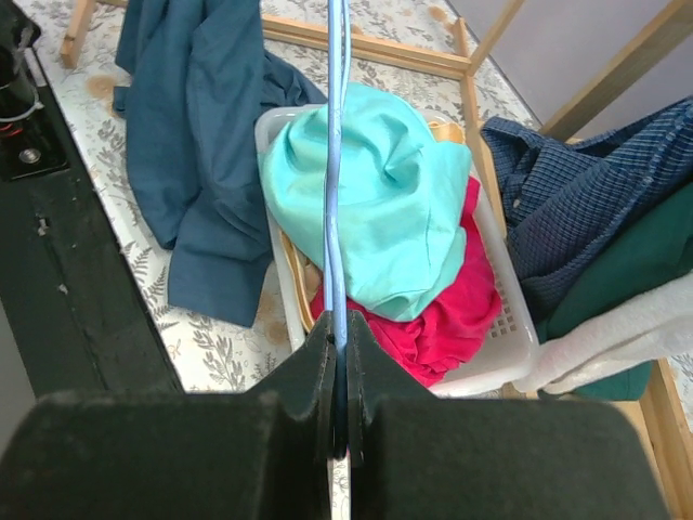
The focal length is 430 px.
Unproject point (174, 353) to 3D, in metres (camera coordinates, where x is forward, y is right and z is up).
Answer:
(0.457, -0.186, -0.096)

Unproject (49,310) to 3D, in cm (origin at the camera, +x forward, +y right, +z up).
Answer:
(44.1, -31.2, -4.8)

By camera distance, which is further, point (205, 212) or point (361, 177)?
point (205, 212)

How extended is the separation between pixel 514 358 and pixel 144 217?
0.441 m

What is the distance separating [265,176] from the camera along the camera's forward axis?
0.411 metres

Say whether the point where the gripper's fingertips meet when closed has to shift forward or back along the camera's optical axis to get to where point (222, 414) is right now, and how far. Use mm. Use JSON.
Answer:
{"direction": "back", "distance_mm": 116}

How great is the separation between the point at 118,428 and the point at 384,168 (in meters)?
0.386

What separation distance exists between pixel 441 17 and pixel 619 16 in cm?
31.1

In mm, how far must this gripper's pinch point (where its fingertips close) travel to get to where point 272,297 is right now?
372

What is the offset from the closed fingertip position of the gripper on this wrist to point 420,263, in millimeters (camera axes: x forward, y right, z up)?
(211, 64, 20)

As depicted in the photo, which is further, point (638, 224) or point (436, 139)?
point (436, 139)

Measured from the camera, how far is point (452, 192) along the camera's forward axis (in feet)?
1.290

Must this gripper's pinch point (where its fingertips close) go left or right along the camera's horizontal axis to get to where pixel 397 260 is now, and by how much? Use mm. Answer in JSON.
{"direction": "right", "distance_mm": 45}

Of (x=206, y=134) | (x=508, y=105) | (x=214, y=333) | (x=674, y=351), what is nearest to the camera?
(x=674, y=351)

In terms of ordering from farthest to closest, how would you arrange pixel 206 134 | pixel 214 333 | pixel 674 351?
pixel 214 333, pixel 206 134, pixel 674 351

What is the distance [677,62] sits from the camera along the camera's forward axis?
0.552m

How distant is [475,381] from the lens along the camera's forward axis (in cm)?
42.5

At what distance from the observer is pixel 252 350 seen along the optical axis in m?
0.481

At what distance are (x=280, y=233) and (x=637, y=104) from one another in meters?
0.574

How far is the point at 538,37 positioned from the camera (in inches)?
28.74

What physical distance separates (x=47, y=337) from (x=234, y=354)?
189mm

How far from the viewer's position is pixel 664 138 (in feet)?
0.931

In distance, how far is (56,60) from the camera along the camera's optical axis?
0.553 m

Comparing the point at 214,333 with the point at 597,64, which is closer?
the point at 214,333

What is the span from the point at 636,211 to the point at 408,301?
19.6 centimetres

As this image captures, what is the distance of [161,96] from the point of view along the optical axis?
17.19 inches

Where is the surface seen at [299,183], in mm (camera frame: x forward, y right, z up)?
(403, -45, 77)
